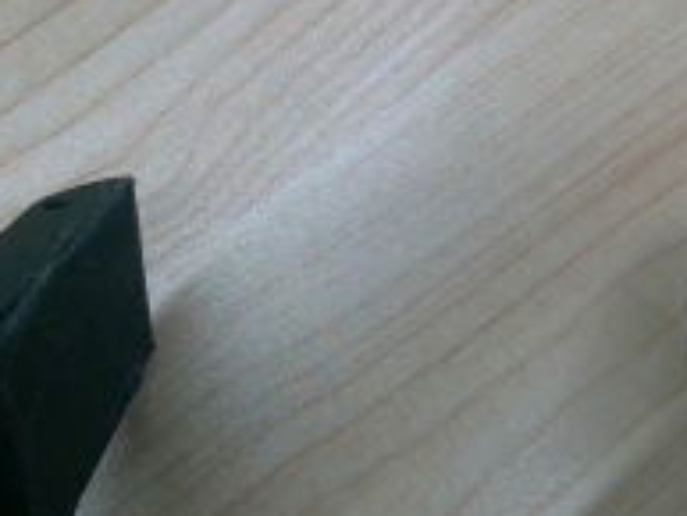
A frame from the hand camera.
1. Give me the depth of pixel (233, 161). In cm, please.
It's 11.6 centimeters away.
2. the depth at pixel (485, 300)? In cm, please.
Looks like 10.6 centimeters.
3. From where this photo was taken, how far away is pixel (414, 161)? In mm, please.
I'd say 115 millimeters.
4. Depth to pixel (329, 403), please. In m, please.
Depth: 0.101 meters.
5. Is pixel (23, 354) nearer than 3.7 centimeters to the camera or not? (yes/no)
No
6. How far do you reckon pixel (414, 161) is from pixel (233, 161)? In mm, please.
Just about 27 millimeters.
